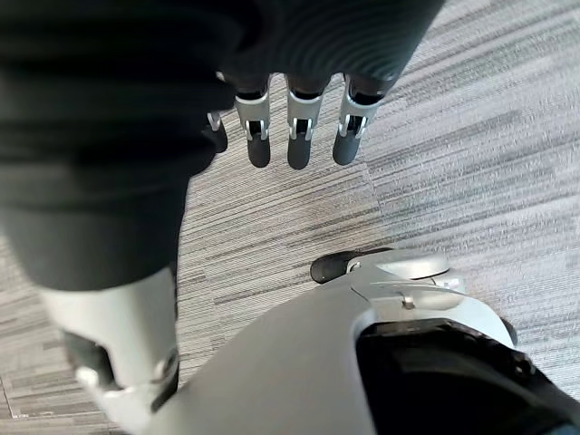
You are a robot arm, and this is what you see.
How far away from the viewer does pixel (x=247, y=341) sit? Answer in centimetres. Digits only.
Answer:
9.8
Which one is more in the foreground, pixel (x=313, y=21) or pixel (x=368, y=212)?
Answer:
pixel (x=313, y=21)
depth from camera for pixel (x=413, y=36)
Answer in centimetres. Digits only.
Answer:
7.0
